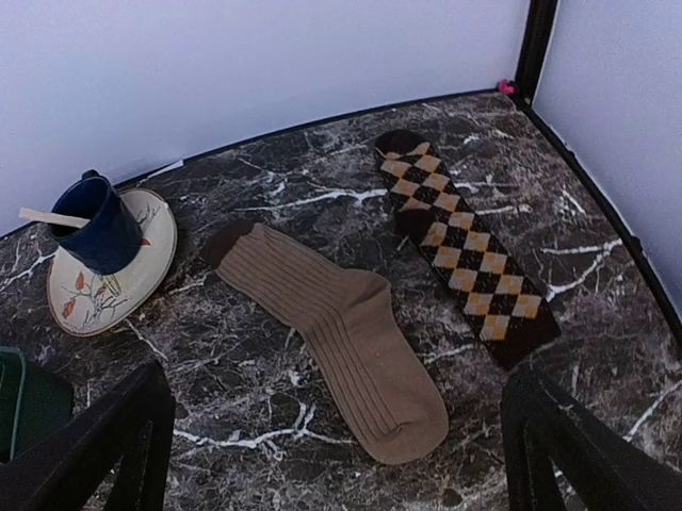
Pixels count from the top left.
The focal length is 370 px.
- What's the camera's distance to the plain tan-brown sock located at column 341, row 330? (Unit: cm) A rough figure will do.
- 32cm
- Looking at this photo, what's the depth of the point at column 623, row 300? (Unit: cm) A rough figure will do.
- 30cm
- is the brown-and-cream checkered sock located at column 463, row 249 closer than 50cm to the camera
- yes
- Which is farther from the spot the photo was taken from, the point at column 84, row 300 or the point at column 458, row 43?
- the point at column 458, row 43
